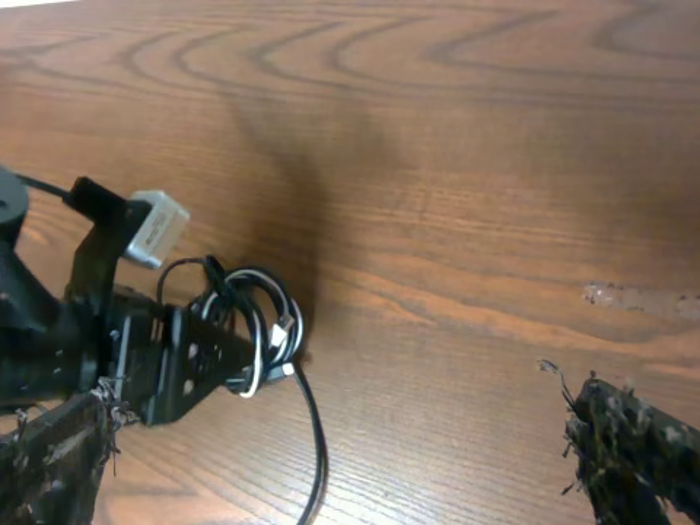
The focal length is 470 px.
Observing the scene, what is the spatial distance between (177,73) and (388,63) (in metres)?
0.255

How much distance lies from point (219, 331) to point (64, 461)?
0.703 feet

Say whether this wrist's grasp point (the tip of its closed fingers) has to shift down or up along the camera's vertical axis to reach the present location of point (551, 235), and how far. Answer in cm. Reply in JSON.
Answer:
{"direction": "up", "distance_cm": 5.5}

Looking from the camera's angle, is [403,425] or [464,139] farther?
[464,139]

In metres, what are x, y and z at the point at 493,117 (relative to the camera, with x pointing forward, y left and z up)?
(0.400, -0.120, 0.122)

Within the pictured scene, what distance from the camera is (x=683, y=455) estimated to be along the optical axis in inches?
2.72

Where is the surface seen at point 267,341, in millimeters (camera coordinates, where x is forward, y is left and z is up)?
(376, 66, -63)

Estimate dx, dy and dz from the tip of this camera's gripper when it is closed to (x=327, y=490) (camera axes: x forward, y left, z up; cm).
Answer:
(26.4, 1.3, -13.9)

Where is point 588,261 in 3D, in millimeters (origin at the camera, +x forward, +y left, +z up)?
(347, -171, 1)

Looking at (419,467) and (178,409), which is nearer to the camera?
(178,409)

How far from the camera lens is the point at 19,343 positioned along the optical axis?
0.724 feet

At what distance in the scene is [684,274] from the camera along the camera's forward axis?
32.7 centimetres

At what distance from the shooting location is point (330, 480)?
0.360 m

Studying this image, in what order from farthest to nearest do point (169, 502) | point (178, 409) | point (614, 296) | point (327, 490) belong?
1. point (169, 502)
2. point (327, 490)
3. point (614, 296)
4. point (178, 409)

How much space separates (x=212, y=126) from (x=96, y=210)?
250mm

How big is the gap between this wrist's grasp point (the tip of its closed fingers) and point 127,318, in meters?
0.188

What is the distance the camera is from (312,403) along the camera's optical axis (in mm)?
380

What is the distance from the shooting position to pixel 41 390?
0.759 feet

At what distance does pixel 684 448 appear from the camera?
7.0cm

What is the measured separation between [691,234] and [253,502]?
37.8 cm

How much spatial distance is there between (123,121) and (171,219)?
0.340 meters

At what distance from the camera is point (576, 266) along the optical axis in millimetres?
349

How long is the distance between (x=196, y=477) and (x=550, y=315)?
0.313m

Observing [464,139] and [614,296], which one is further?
[464,139]

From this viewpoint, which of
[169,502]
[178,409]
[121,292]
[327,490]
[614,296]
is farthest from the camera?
[169,502]

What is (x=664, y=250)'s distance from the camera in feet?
1.097

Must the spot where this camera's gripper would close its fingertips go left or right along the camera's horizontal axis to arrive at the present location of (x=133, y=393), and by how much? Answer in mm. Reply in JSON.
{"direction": "left", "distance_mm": 111}
